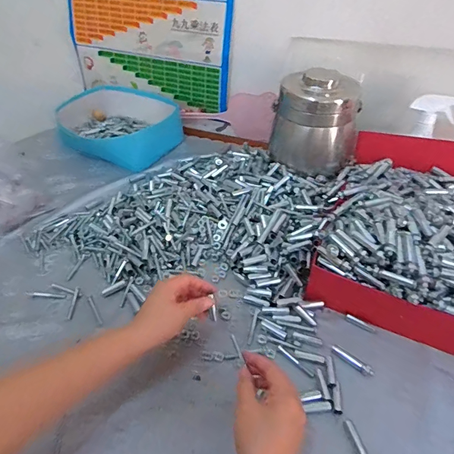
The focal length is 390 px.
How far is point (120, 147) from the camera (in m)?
0.966
